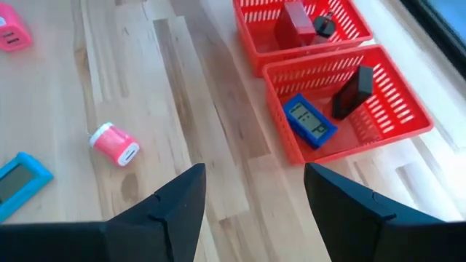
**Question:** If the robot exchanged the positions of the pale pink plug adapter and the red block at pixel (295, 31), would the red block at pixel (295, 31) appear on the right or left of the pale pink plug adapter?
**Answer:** Left

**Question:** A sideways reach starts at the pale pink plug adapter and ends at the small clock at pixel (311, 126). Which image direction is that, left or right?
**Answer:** Right

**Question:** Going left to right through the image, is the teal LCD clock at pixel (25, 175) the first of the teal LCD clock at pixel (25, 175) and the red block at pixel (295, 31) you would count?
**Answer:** Yes

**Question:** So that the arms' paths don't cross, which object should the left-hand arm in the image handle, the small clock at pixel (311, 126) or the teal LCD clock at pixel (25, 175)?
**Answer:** The teal LCD clock

